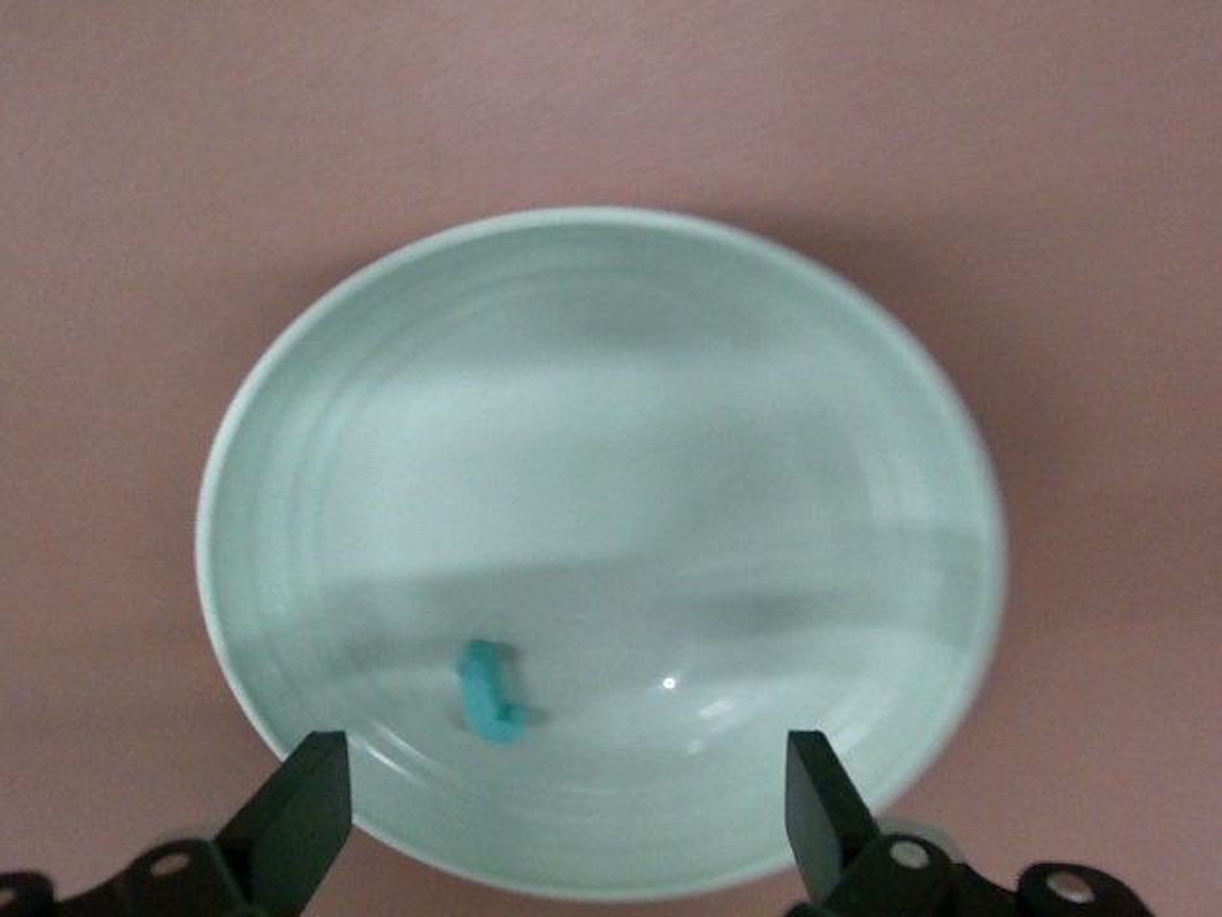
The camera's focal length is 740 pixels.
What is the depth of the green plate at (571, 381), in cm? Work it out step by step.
Actual size ≈ 19.5 cm
Edge pixels: (197, 554), (1003, 554)
Size in pixels = 1003 - 197 = 806 px
Depth = focal length × actual size / size in pixels = 740 × 19.5 / 806 = 17.9 cm
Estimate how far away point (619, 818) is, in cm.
22.7
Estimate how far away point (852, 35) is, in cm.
16.0
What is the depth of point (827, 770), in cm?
13.1
